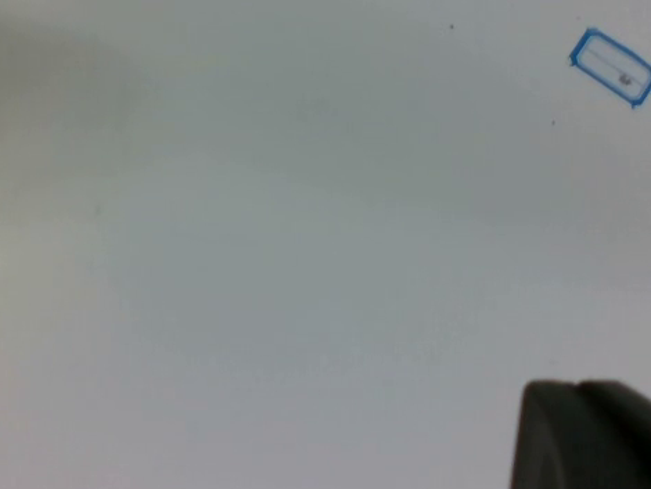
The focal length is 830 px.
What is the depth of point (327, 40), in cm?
38.5
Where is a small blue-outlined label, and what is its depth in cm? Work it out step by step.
Position in the image: (612, 68)
Opposite edges: (579, 42), (650, 92)
Size in pixels = sqrt((650 - 579)**2 + (92 - 42)**2) = 87 px
Physical size ~ 4.0 cm
Depth = focal length * physical size / size in pixels = 830 * 4.0 / 87 = 38.2 cm
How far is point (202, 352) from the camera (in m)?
0.334
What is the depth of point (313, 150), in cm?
36.4
